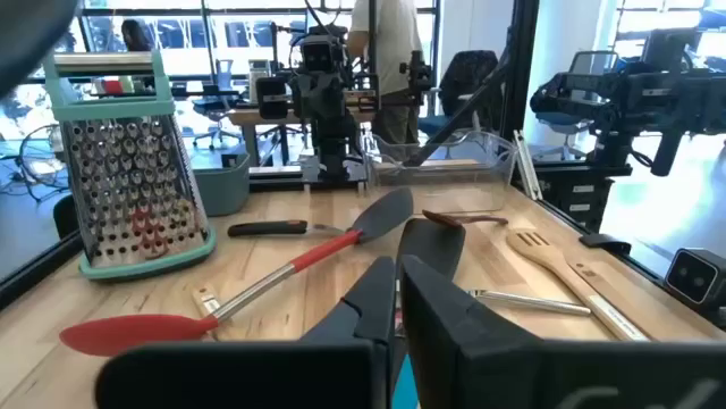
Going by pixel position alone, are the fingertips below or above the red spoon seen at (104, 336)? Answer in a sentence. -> In the shot, the fingertips are above the red spoon seen at (104, 336).
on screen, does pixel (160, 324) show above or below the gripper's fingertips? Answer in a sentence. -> Pixel (160, 324) appears below the gripper's fingertips in the image.
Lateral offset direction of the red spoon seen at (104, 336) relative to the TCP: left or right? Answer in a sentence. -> To center on the red spoon seen at (104, 336), the arm must translate left.
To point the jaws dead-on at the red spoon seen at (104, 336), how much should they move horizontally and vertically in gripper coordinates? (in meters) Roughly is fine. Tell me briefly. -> It's 0.22 m to the left and 0.14 m down.
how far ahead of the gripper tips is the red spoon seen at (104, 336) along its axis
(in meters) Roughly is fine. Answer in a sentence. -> The remaining forward travel before the fingers are even with the red spoon seen at (104, 336) is 0.14 m.
